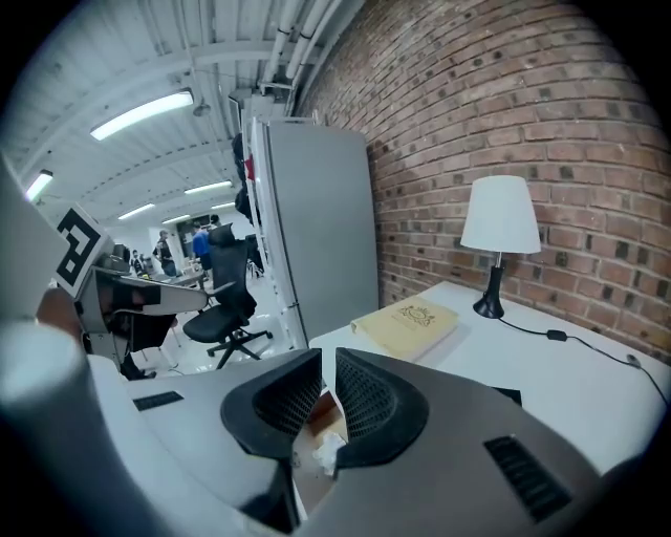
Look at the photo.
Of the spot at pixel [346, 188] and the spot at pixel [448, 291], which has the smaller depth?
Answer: The closer one is the spot at pixel [448, 291].
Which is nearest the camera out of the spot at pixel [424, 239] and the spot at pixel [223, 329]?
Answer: Should be the spot at pixel [424, 239].
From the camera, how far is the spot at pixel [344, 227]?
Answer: 73.3 cm.
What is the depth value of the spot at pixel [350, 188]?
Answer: The spot at pixel [350, 188] sits about 71.1 cm away.
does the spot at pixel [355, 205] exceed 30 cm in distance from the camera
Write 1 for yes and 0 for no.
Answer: 1
